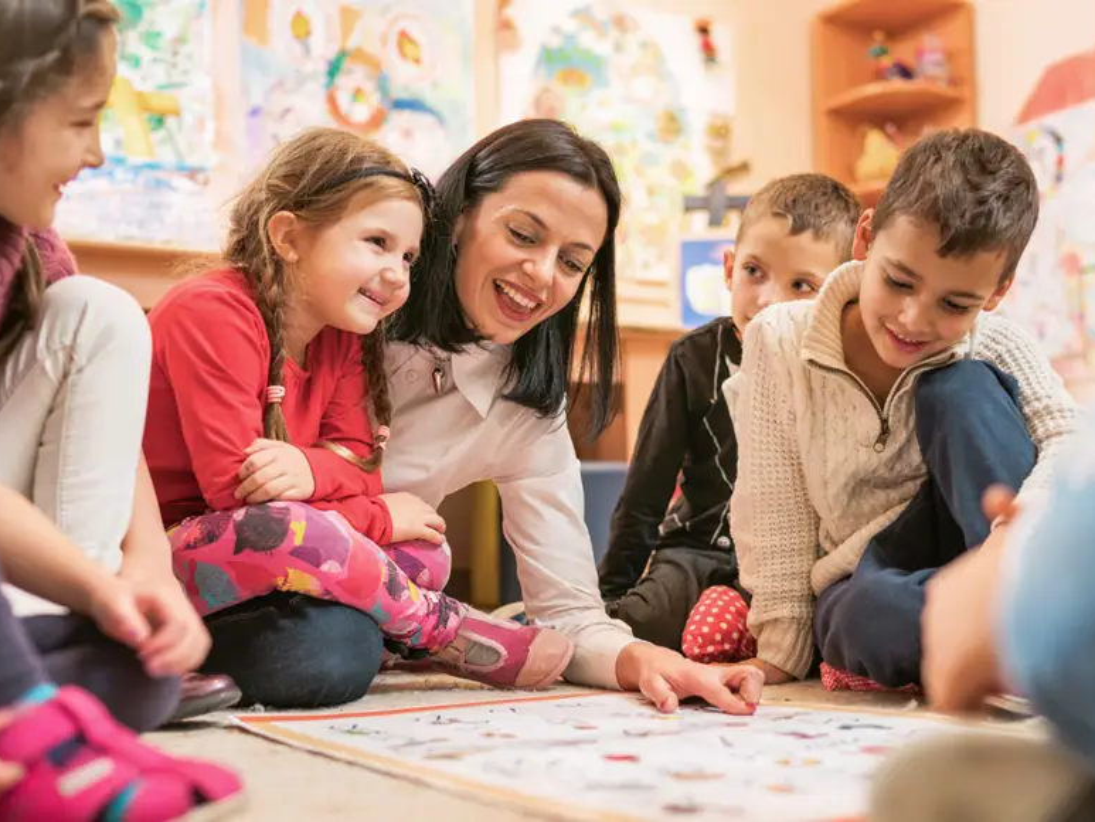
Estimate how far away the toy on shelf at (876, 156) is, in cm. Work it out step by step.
Opposite edges: (881, 128), (863, 183)
Actual size ≈ 15.0 cm
Apparent size = √((881 - 863)² + (183 - 128)²) = 58 px
Focal length ≈ 1190 px
Distance from the camera = focal length × actual size / apparent size = 1190 × 15.0 / 58 = 307.8 cm
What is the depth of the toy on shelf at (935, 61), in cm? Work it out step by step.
Opposite edges: (929, 32), (936, 83)
Actual size ≈ 13.1 cm
Apparent size = √((936 - 929)² + (83 - 32)²) = 51 px
Distance from the camera = focal length × actual size / apparent size = 1190 × 13.1 / 51 = 305.7 cm
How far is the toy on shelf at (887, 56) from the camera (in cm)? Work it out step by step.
Opposite edges: (873, 32), (912, 78)
Actual size ≈ 16.0 cm
Apparent size = √((912 - 873)² + (78 - 32)²) = 60 px
Distance from the camera = focal length × actual size / apparent size = 1190 × 16.0 / 60 = 317.3 cm
